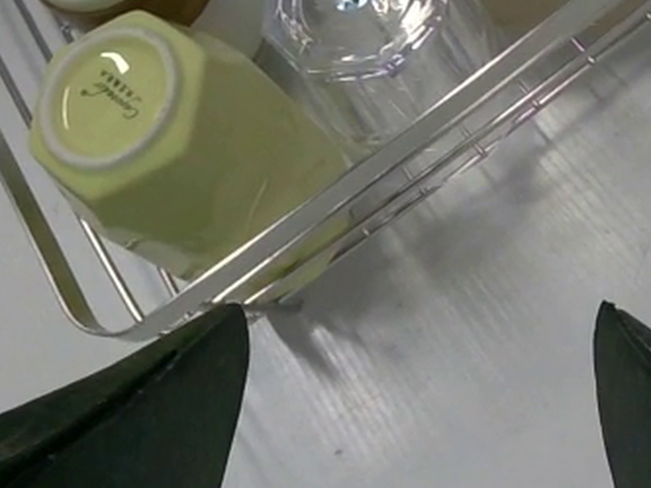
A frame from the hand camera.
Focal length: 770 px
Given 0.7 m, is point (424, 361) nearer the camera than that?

yes

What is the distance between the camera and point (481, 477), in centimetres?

30.9 cm

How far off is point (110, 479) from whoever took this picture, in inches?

3.8 in

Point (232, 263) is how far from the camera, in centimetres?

25.2 cm

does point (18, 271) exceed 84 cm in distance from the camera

no

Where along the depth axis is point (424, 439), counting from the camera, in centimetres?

32.2 cm

